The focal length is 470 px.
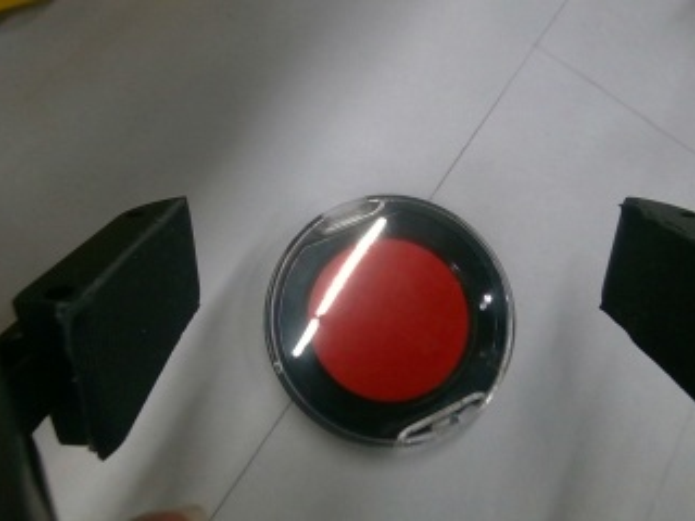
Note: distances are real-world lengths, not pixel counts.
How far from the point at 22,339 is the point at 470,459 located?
0.099m

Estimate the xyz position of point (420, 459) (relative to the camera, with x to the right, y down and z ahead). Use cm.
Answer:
(1.8, 5.0, 11.6)

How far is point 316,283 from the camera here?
4.59 inches

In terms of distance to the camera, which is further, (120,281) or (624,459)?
(624,459)

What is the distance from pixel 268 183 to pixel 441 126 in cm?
5.4

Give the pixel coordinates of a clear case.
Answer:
(389,320)

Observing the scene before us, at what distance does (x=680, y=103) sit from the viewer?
0.151 meters

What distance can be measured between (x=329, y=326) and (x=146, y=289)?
47 mm

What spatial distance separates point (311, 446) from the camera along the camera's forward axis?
11.5 cm

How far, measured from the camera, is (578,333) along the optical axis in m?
0.128

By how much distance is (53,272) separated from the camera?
7.0 cm

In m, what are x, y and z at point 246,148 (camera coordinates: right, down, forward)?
(-0.028, -0.031, 0.132)

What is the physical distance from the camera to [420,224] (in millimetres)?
122

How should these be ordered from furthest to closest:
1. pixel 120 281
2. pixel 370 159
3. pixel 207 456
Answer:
1. pixel 370 159
2. pixel 207 456
3. pixel 120 281

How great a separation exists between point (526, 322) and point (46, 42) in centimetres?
15.4

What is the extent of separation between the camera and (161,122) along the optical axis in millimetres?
132

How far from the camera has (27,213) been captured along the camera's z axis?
122 mm

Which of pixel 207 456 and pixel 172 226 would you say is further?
pixel 207 456
